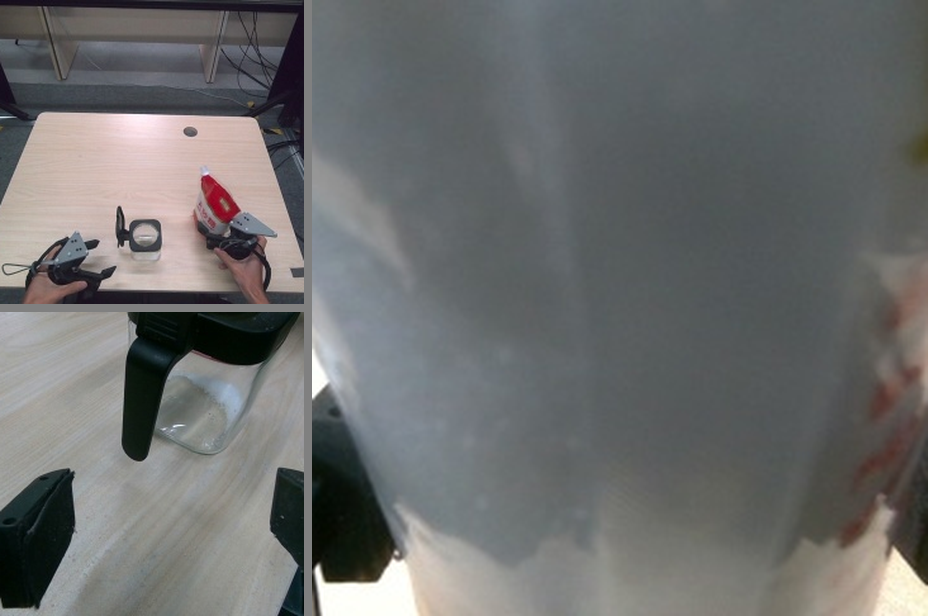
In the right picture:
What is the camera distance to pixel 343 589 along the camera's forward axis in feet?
0.375

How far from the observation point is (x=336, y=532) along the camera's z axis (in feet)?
0.218

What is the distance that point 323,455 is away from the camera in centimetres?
6.5

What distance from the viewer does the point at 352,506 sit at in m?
0.066
